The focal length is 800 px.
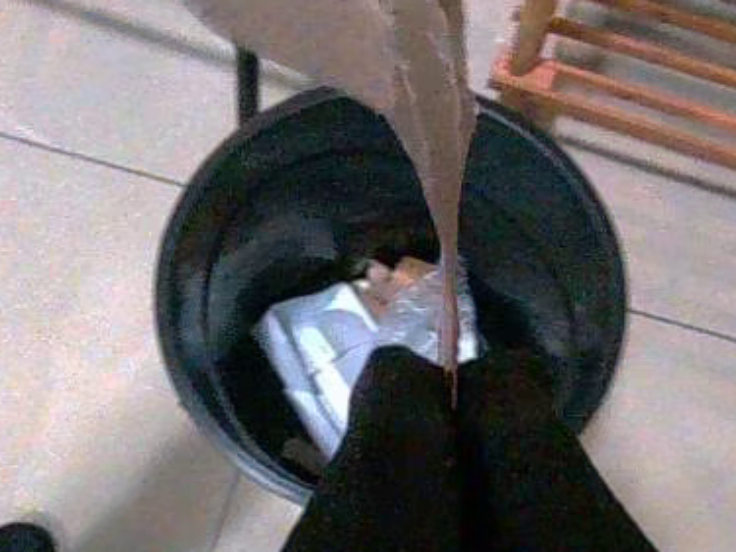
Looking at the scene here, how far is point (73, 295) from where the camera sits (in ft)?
2.182

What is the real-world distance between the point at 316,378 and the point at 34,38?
44.1 centimetres

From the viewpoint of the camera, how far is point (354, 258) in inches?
24.28

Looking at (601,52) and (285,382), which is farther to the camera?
(601,52)

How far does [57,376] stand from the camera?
643 millimetres

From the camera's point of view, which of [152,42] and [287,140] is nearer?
[287,140]

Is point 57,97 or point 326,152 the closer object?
point 326,152

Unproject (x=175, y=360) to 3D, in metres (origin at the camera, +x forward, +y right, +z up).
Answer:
(0.404, -0.098, -0.043)

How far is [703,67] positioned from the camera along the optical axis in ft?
2.235

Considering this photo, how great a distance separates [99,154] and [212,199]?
32.1 centimetres

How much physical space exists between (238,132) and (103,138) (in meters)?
0.333

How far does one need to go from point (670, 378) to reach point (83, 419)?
481 millimetres

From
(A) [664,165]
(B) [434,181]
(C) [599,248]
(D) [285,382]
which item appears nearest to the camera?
(B) [434,181]

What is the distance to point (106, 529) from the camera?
60.5 cm

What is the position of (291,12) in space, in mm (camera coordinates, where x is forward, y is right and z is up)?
(118, -11, 39)

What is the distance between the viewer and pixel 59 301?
664 mm

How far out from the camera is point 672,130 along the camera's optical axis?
0.652 metres

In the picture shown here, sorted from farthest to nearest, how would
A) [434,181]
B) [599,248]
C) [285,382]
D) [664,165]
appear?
[664,165]
[285,382]
[599,248]
[434,181]

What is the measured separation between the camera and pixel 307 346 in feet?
1.887

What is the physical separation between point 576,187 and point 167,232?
21.8 cm

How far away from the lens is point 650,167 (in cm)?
70.7

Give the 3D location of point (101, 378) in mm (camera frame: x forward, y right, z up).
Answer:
(642, -215, -83)

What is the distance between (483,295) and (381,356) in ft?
1.638
